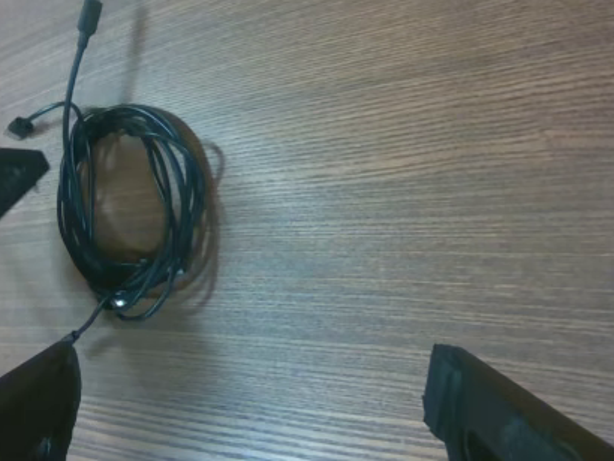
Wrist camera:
The lateral move that lines the hand up with the small plug @ 20,129 is 19 centimeters left.
Projected onto the approach axis, the distance from the fingertips to the small plug @ 20,129 comes to 30 centimeters.
